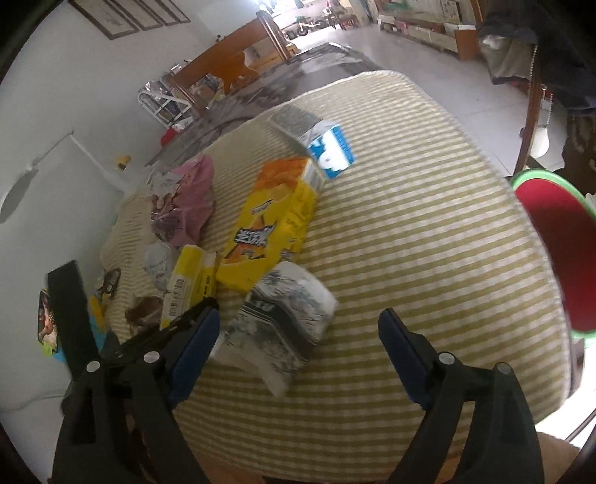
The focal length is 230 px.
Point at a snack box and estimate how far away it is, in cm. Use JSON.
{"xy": [271, 223], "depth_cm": 18.9}
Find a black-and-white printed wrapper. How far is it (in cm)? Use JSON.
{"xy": [287, 317], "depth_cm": 13.8}
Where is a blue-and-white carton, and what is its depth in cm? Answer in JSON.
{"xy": [331, 148], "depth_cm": 19.5}
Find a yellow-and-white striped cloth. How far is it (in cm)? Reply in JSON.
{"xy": [428, 231], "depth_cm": 15.7}
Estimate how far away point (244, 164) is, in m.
0.321
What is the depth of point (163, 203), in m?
0.271
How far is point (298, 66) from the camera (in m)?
0.458
